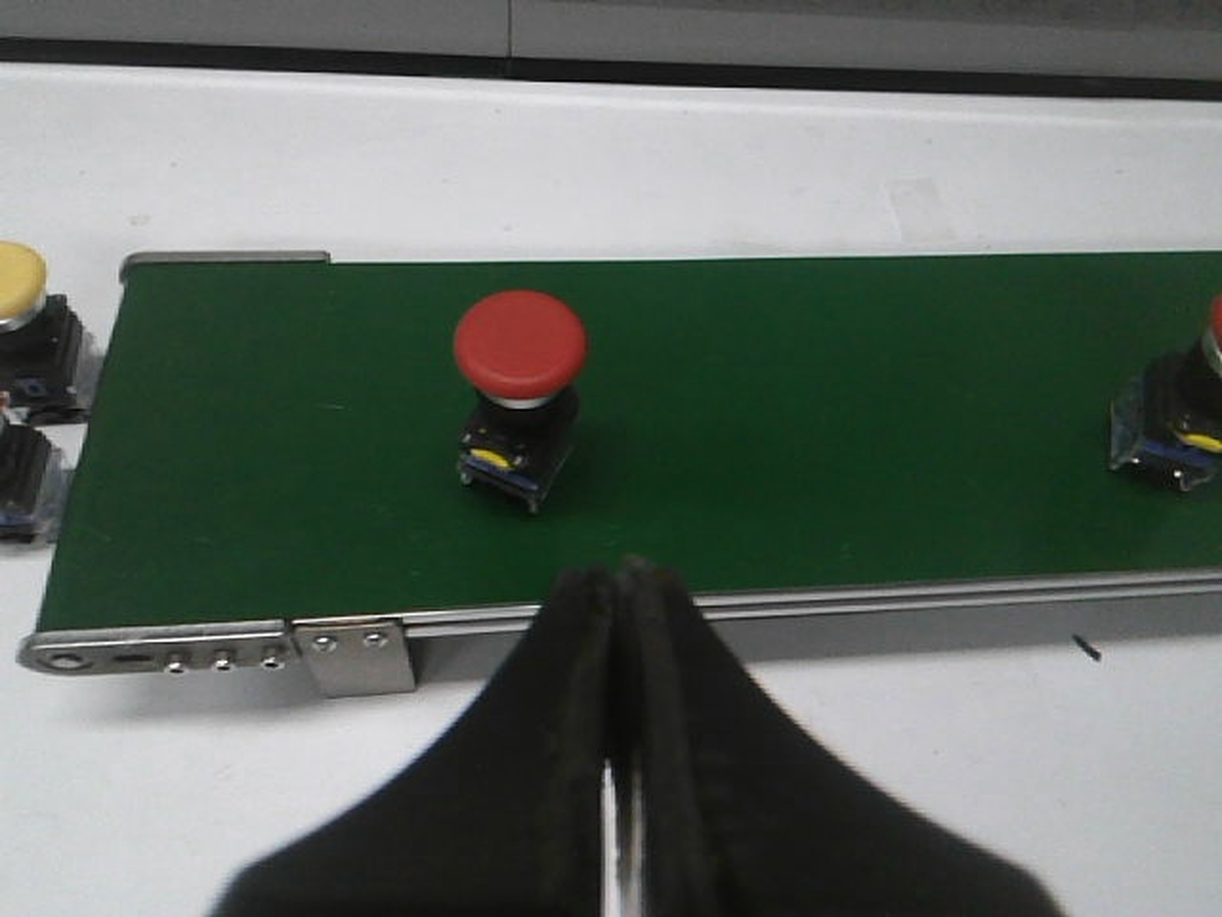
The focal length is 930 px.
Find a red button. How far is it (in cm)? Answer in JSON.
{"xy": [520, 342], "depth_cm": 27.5}
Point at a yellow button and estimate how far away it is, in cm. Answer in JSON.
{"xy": [23, 268], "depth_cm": 35.4}
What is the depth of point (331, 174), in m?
0.497
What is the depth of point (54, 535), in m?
0.373
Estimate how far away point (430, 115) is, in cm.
53.0
